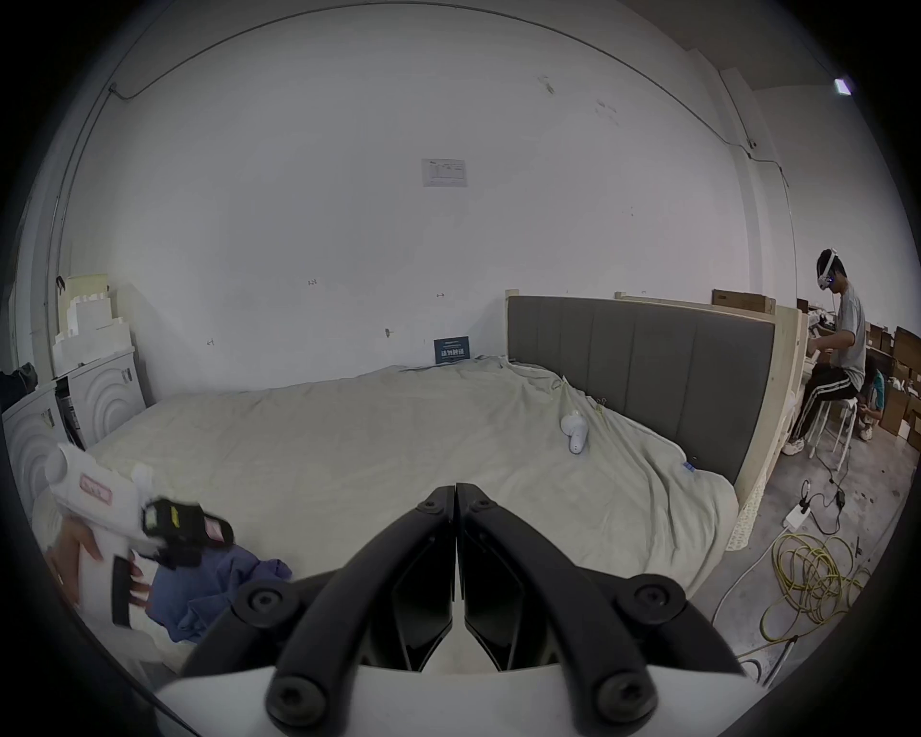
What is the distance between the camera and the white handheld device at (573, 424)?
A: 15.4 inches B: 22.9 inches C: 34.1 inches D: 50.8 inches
B: 22.9 inches
